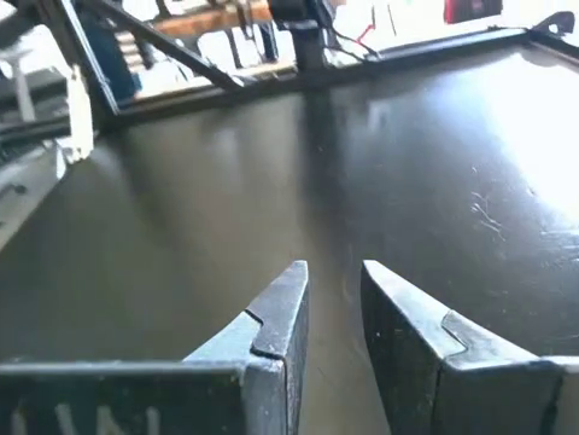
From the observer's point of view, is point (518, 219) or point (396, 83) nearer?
point (518, 219)

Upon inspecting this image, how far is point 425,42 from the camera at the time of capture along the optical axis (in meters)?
0.689

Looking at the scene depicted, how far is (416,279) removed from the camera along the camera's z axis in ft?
0.902

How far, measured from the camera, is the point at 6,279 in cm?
37.7

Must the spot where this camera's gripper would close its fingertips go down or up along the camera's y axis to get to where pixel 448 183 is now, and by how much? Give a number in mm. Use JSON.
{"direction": "up", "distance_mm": 51}

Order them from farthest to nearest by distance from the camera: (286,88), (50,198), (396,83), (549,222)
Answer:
(286,88) > (396,83) > (50,198) > (549,222)

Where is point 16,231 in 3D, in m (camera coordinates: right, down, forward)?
(-0.309, 0.016, 0.454)

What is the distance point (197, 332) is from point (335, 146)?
0.281 m

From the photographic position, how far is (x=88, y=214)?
45.5 cm

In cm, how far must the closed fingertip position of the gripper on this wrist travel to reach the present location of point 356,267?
19.4

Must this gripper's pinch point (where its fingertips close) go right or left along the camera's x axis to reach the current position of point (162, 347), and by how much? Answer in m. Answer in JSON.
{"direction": "left", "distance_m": 0.103}

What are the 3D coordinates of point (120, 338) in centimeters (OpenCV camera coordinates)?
(-12.2, 8.8, 28.7)

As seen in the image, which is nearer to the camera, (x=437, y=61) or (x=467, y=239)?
(x=467, y=239)

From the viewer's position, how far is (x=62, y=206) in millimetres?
486

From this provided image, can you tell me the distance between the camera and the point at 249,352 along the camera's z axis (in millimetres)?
61

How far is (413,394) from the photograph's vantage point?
6.8 centimetres

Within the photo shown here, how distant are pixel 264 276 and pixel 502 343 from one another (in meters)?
0.257

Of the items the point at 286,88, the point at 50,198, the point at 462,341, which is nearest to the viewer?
the point at 462,341

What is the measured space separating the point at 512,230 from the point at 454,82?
13.84 inches

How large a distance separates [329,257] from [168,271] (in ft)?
0.458

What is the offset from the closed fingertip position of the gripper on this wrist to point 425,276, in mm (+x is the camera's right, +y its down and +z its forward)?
(82, 23, 167)

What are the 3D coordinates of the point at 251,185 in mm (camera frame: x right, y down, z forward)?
(-41, -35, 433)

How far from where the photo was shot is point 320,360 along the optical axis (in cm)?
23.9

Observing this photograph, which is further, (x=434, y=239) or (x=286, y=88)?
(x=286, y=88)

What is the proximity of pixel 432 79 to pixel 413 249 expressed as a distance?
39.9 centimetres

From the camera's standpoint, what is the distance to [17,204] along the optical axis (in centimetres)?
51.7

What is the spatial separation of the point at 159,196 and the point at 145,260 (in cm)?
11.7
